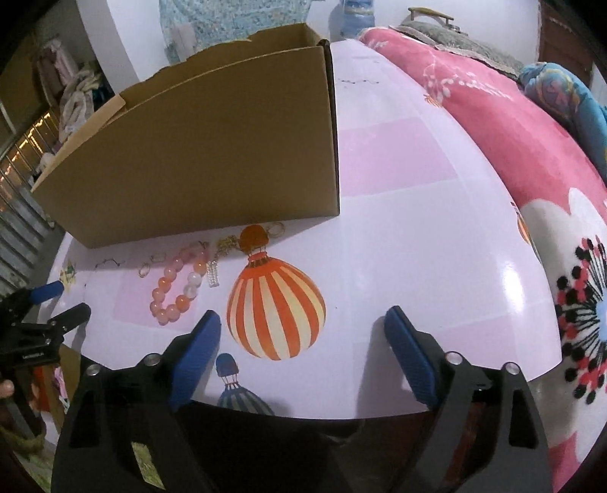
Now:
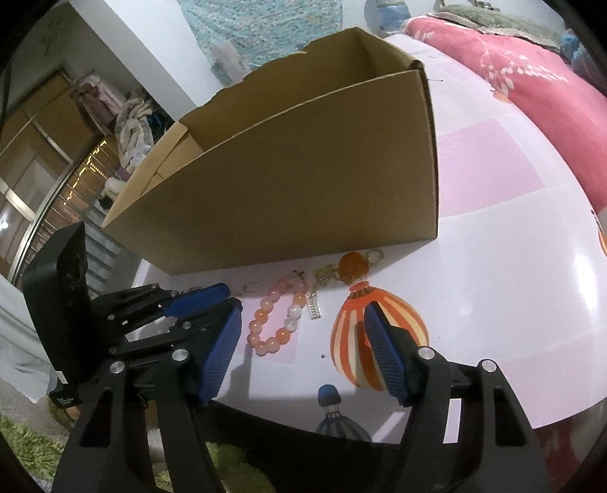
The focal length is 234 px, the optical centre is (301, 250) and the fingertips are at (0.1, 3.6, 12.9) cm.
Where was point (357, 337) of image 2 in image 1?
[253, 306]
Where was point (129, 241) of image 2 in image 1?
[53, 209]
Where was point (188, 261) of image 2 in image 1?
[105, 233]
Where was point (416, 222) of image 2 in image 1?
[316, 195]
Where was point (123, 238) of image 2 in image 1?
[49, 207]
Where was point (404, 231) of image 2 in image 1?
[307, 206]
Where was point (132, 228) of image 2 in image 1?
[57, 194]
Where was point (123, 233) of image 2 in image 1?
[49, 202]
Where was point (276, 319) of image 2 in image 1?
[177, 287]
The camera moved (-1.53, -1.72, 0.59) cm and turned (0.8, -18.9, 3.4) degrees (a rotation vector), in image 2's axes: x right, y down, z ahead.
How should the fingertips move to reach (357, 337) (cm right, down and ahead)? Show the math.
In image 1: (253, 306)
Lens distortion: too large to triangulate
Depth by eye: about 13.2 cm
Right of the camera: about 3.4 cm
Down from the camera: about 5.3 cm
Offset = (right, down, depth) - fingertips = (3.4, 5.3, 13.2) - (0.1, 3.6, 12.9) = (3.3, 1.7, 0.3) cm
Between the fingers? maybe
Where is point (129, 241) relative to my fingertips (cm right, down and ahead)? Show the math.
In image 1: (53, 209)
Lens distortion: too large to triangulate
Depth by eye: about 19.4 cm
Right of the camera: about -17.8 cm
Down from the camera: about -1.0 cm
Offset = (right, down, depth) - fingertips = (-17.8, -1.0, 19.4) - (0.1, 3.6, 12.9) = (-17.9, -4.6, 6.5) cm
Between the fingers? no
